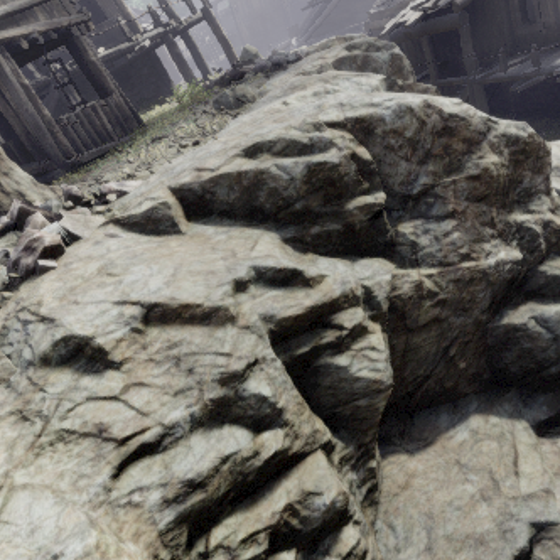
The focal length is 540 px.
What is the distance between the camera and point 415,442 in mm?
7054

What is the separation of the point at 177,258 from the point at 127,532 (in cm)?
283

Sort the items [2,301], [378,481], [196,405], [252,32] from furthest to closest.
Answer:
[252,32] → [378,481] → [2,301] → [196,405]

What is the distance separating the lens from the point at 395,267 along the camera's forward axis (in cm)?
731

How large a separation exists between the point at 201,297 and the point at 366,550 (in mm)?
2814

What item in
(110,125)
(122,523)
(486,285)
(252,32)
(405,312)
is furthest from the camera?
(252,32)

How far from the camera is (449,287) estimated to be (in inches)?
286

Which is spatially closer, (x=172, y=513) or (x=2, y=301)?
(x=172, y=513)

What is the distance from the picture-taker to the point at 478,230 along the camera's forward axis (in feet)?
25.0

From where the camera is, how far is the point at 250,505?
4349 millimetres

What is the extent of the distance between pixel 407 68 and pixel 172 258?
12993 mm

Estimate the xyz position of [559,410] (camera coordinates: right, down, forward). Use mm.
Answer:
(4383, 2054, 7854)

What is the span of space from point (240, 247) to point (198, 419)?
2.28 metres

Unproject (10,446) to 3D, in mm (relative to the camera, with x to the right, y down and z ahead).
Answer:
(-1861, 1186, 3896)

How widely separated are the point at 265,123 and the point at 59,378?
5.18m

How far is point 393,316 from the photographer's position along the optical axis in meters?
6.89

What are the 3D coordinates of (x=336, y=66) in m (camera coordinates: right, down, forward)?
(1.56, -5.46, 14.75)

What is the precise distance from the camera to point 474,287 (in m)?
7.40

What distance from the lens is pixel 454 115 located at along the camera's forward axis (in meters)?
7.91

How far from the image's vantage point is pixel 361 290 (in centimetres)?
632

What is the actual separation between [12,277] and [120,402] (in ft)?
6.55

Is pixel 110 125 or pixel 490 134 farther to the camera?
pixel 110 125
